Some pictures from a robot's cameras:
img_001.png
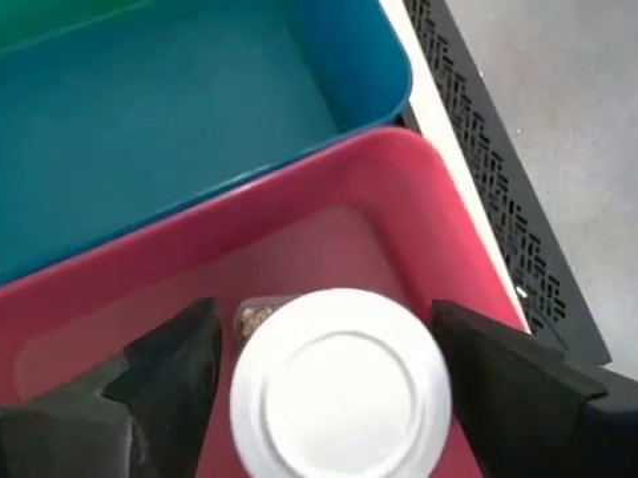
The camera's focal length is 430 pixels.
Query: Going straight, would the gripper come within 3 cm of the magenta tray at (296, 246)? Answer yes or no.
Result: Yes
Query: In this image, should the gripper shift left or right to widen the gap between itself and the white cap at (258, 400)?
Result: Right
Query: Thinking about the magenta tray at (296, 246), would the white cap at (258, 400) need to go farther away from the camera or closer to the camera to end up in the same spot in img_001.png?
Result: Farther
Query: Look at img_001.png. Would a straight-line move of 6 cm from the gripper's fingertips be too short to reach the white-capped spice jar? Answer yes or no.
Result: No
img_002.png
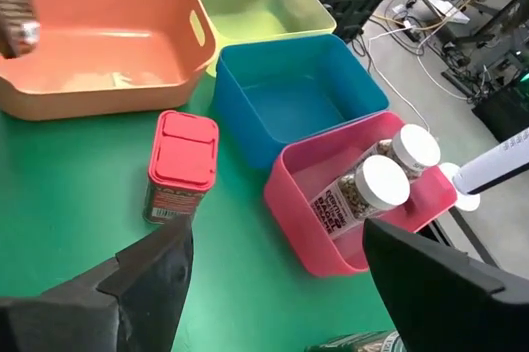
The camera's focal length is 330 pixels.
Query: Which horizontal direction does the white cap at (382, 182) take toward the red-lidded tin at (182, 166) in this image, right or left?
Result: Left
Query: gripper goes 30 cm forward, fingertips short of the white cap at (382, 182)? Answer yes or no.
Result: No
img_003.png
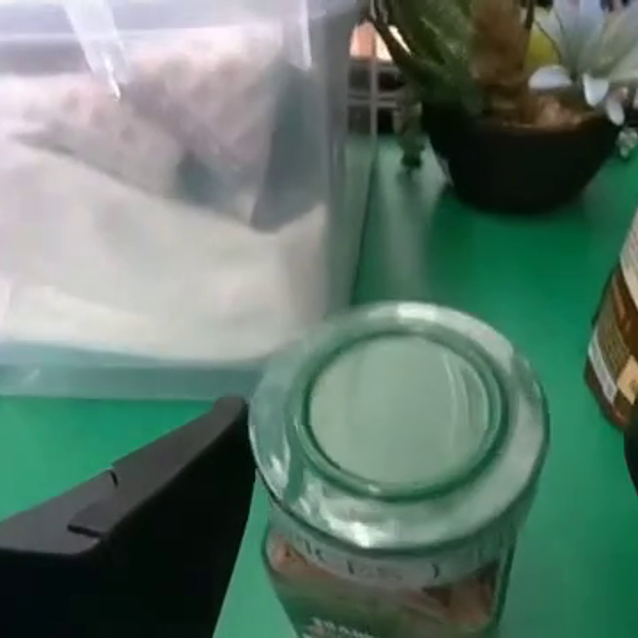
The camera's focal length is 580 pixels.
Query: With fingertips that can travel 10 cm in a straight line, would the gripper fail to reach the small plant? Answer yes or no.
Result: Yes
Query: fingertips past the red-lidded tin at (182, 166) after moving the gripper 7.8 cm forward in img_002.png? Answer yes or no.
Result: No
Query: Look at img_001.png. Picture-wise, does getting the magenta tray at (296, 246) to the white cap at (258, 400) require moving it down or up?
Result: Down
